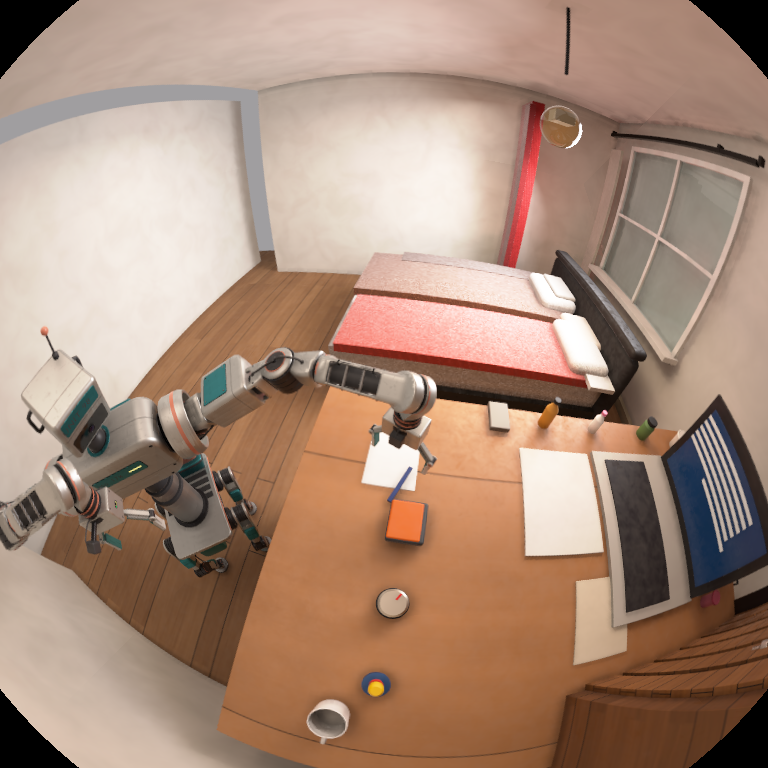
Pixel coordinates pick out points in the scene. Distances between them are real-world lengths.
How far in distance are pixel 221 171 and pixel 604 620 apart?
498.6 centimetres

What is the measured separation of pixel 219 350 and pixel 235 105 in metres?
3.464

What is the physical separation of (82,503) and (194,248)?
353.3cm

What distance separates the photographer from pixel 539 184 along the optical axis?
8.203 ft

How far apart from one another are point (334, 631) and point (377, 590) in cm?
16.8

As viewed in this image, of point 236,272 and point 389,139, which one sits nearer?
point 389,139

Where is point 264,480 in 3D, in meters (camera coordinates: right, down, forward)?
(-0.784, 0.633, 1.762)

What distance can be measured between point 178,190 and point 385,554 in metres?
3.754

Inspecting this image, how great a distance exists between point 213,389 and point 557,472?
113.6cm

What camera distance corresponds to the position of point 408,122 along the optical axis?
2312 millimetres

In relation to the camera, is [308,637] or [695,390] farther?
[695,390]

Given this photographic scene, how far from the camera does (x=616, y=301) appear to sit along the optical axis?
2361mm

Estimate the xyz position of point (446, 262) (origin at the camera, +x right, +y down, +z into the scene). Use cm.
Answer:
(64.5, -125.5, 283.3)

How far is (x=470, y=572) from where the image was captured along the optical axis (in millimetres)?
694

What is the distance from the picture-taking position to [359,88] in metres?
2.058

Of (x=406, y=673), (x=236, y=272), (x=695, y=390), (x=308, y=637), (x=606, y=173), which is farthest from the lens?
(x=236, y=272)

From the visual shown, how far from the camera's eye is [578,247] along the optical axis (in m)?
2.887

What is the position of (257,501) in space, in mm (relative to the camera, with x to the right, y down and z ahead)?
(-801, 744, 1654)

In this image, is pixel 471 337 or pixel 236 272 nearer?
pixel 471 337

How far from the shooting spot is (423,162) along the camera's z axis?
8.648 feet

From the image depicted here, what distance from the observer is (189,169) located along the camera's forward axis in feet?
7.270

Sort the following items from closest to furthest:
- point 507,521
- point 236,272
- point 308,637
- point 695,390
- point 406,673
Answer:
point 406,673 → point 308,637 → point 507,521 → point 695,390 → point 236,272

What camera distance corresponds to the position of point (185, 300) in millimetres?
2859
